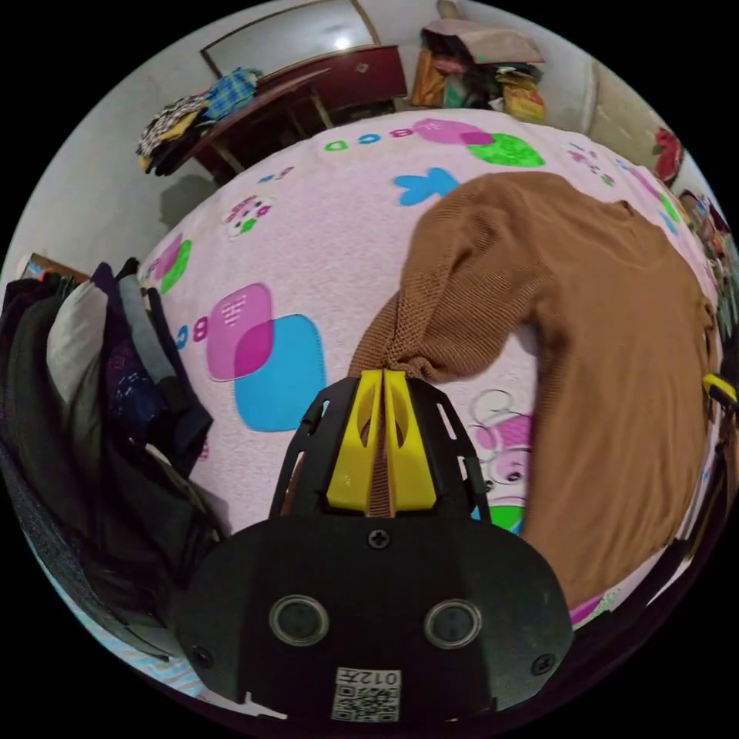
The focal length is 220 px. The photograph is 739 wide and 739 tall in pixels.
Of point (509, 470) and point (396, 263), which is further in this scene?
point (396, 263)

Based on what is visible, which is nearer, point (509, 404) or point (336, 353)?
point (509, 404)

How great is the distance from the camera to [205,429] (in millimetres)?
247

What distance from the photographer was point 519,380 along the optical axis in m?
0.17

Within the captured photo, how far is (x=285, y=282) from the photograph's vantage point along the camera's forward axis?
0.25 metres

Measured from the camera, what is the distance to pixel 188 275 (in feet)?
1.05

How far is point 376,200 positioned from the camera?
9.24 inches

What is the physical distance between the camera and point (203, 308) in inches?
11.33

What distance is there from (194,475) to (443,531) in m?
0.40

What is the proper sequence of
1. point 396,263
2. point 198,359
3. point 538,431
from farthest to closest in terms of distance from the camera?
point 198,359
point 396,263
point 538,431

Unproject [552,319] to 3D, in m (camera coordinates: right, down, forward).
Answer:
(0.169, -0.053, 0.161)

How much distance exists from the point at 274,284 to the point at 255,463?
22.7cm

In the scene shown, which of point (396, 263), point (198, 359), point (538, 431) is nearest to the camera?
point (538, 431)

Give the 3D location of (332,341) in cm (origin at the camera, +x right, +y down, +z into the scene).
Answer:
(-4.4, -3.5, 22.1)

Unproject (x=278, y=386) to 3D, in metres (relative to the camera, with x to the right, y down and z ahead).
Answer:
(-0.108, 0.013, 0.232)

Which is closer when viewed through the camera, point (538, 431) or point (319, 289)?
point (538, 431)

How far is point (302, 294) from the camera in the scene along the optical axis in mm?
238

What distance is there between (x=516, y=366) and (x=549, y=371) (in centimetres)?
3.4

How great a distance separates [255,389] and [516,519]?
1.049ft

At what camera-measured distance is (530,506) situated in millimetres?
152

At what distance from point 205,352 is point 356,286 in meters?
0.25

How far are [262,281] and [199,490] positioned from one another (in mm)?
342

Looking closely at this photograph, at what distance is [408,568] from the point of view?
40mm
